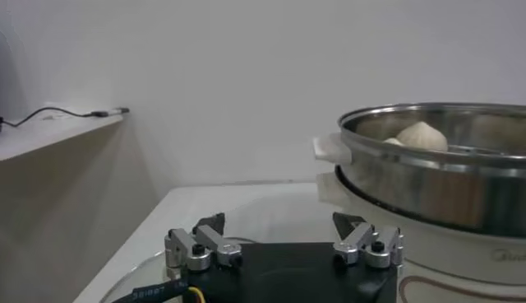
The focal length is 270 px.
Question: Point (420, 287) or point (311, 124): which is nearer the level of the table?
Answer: point (420, 287)

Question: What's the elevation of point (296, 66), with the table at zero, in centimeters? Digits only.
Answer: 28.9

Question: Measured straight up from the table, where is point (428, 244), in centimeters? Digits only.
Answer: 12.8

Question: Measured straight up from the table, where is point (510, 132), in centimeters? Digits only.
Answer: 18.9

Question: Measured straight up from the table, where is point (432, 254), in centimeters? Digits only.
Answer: 11.7

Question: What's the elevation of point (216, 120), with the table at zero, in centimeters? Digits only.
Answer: 17.1

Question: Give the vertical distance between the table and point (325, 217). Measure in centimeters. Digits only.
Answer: 0.0

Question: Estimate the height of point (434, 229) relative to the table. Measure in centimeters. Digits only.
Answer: 15.0

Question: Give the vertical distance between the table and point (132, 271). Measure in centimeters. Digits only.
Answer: 0.0

